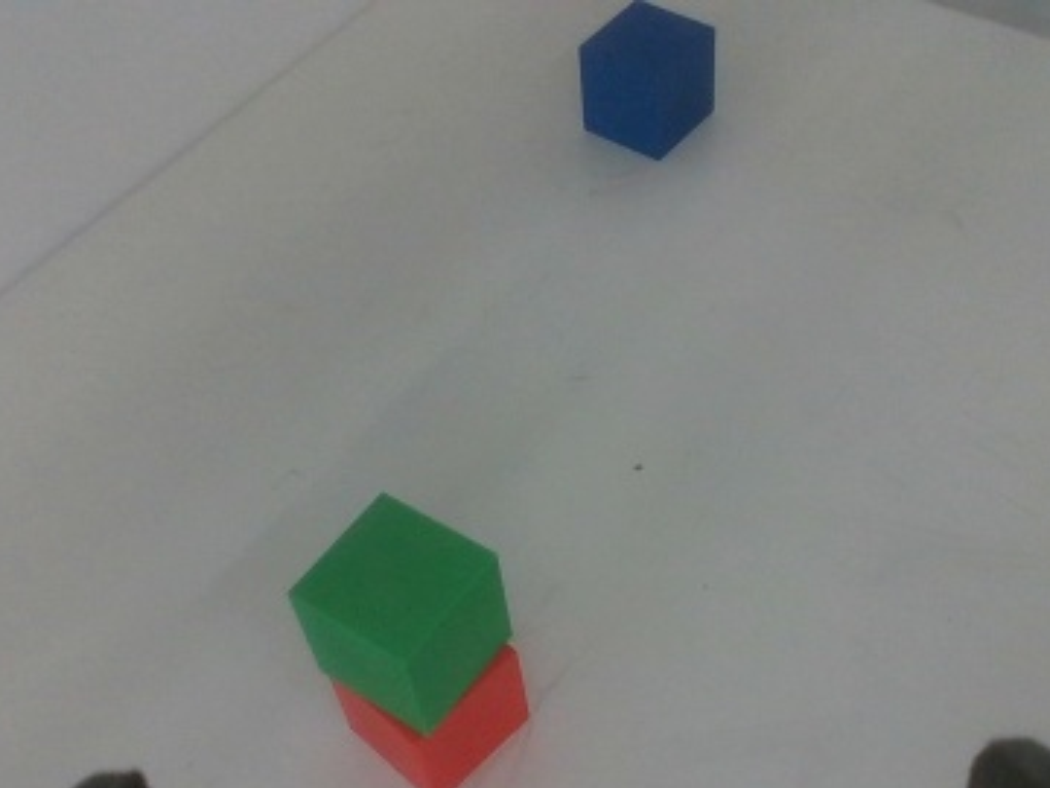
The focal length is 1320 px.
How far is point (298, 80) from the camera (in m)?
0.826
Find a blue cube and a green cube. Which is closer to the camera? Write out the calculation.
Blue cube: pixel (648, 56), depth ≈ 70.6 cm
Green cube: pixel (401, 608), depth ≈ 42.0 cm
Depths: 42.0 < 70.6
Closer to the camera: green cube
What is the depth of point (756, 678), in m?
0.521
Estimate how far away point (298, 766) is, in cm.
53.7
